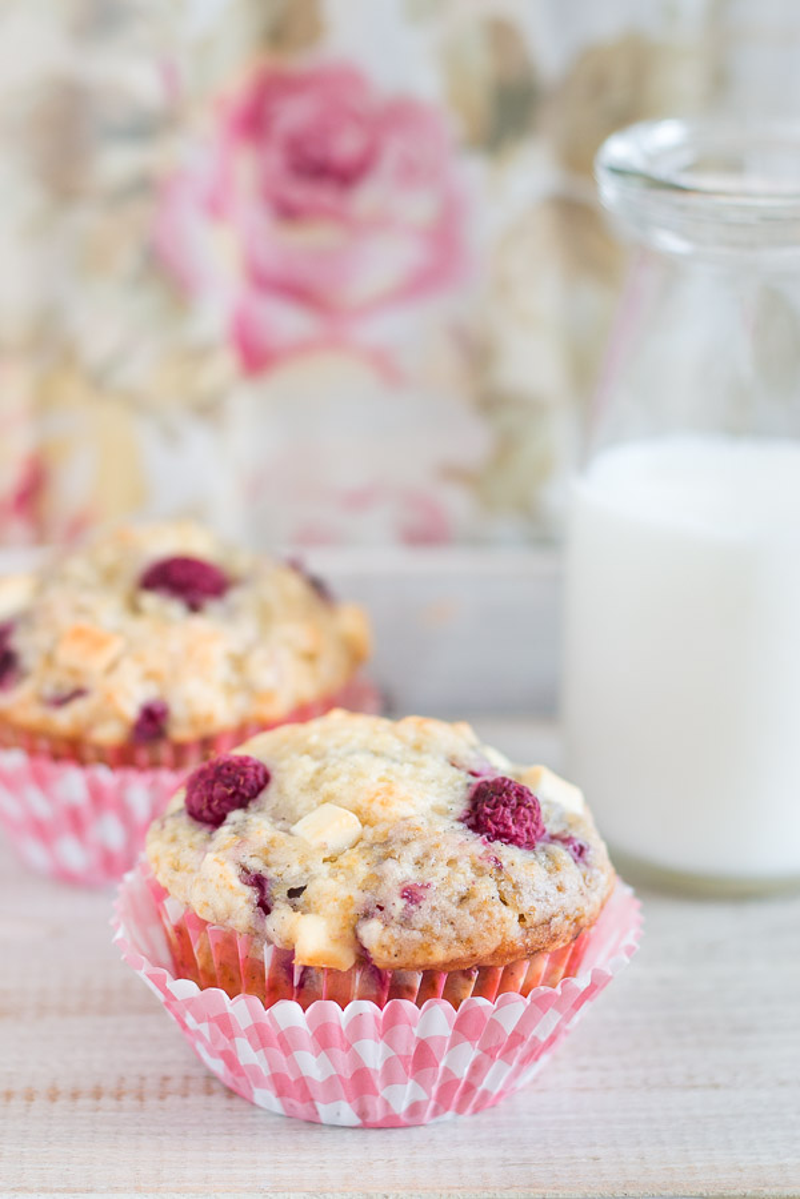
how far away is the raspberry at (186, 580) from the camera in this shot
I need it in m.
0.388

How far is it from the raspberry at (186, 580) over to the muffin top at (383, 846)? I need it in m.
0.095

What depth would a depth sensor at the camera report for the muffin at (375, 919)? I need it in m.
0.300

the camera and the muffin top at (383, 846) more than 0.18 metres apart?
Yep

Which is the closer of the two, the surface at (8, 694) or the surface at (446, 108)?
surface at (8, 694)

